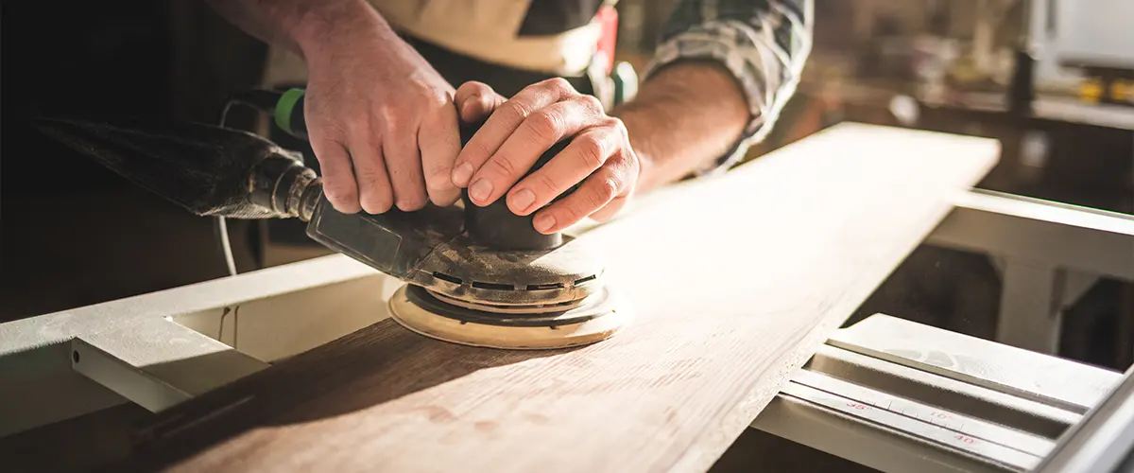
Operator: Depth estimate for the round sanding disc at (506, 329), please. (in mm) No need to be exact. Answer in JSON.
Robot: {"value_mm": 828}
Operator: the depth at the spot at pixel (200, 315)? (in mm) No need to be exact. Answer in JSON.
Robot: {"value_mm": 923}
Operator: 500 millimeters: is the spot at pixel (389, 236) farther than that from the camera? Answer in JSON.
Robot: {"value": true}
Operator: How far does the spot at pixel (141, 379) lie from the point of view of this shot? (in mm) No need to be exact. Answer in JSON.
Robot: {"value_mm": 802}
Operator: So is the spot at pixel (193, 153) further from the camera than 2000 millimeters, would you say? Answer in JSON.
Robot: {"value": false}
